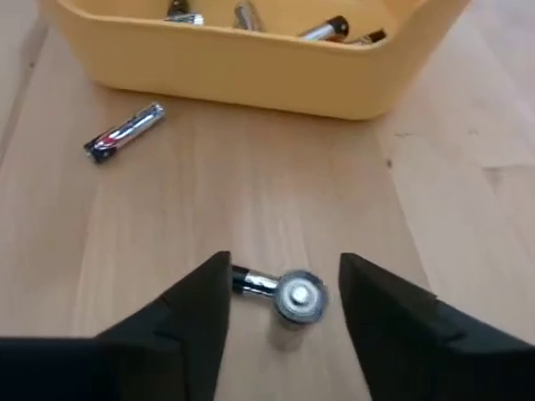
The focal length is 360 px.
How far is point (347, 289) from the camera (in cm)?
10.0
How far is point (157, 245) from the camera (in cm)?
15.1
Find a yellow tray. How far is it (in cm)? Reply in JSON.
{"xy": [213, 61], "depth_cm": 16.3}
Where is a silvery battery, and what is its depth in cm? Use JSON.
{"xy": [300, 293], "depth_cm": 9.2}
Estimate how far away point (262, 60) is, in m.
0.158
